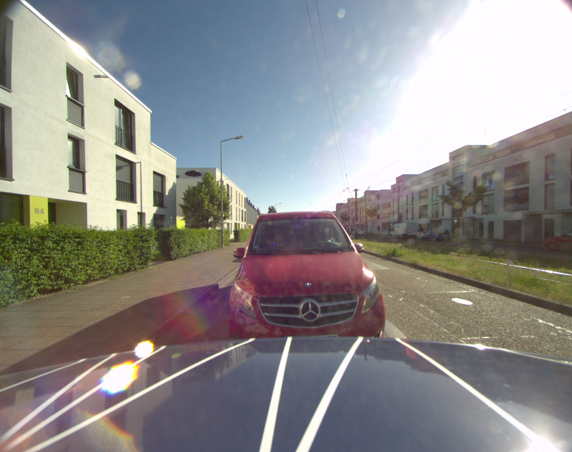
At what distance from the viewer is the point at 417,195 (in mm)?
40184

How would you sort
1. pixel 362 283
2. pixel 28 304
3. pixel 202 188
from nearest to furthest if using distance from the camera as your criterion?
pixel 362 283
pixel 28 304
pixel 202 188

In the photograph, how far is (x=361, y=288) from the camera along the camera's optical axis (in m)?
2.29

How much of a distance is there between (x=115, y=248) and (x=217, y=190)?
37.3 ft

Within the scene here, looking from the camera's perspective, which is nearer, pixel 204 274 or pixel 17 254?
pixel 17 254

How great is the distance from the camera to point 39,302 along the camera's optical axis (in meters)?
4.72

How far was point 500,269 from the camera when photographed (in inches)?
314

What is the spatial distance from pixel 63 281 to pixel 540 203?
34.6m

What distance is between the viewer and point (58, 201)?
8.30 m

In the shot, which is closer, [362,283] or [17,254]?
[362,283]

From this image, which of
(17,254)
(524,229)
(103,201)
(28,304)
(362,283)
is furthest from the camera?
(524,229)

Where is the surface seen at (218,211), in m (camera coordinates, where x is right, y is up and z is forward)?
(-5.69, 1.21, 18.02)

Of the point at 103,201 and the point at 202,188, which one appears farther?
the point at 202,188

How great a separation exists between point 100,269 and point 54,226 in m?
6.03

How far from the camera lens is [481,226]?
28291 mm

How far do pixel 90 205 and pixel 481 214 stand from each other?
3841 cm

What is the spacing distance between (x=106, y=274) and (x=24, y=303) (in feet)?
5.87

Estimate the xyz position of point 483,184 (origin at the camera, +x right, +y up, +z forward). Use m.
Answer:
(25.68, 5.35, 26.84)

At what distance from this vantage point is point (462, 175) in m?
31.8

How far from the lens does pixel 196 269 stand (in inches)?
334

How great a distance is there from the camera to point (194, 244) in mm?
11949

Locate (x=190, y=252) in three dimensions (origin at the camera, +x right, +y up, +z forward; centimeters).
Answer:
(-526, -151, 1169)

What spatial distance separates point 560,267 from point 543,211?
14783 mm
